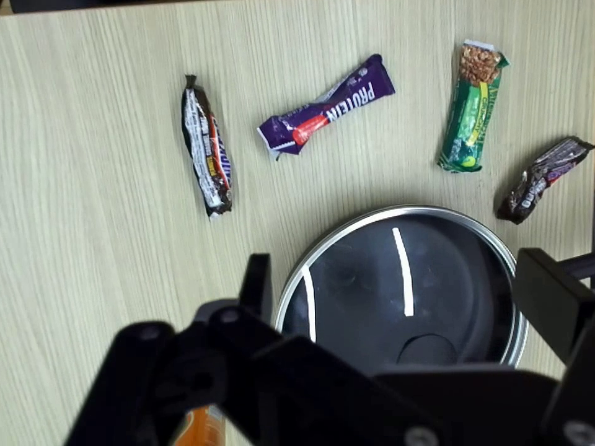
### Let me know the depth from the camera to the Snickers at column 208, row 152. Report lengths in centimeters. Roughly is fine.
44 centimeters

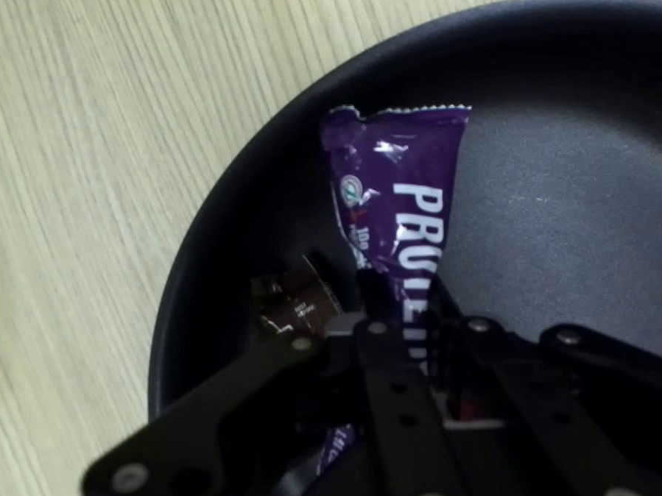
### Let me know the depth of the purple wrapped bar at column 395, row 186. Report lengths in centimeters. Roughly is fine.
15 centimeters

